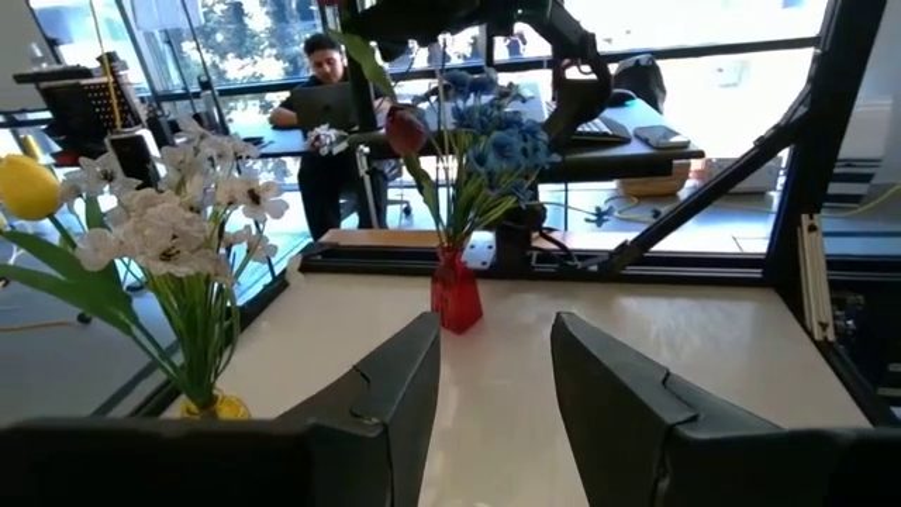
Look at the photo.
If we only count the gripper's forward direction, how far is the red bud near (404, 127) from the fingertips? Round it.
32 centimetres
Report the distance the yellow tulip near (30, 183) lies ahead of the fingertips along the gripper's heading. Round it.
22 centimetres
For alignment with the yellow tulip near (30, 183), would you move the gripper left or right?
Left
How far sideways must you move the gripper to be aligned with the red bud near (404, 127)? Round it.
6 centimetres to the left
